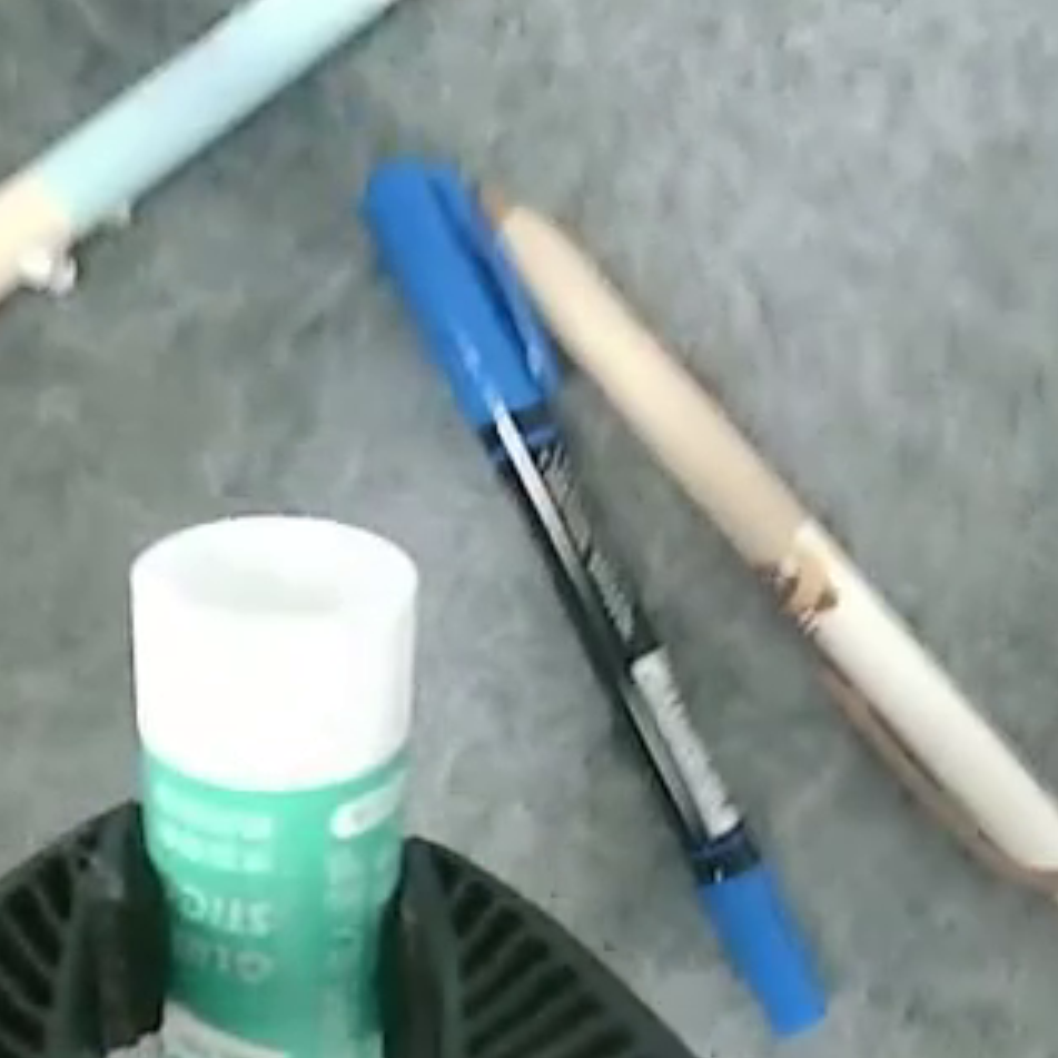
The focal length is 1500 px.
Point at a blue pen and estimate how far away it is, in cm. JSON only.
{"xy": [445, 261], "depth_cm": 22.7}
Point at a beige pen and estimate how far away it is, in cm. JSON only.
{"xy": [889, 682], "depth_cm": 22.6}
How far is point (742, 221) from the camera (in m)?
0.24
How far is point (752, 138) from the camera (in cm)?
23.7
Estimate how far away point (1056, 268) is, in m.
0.24
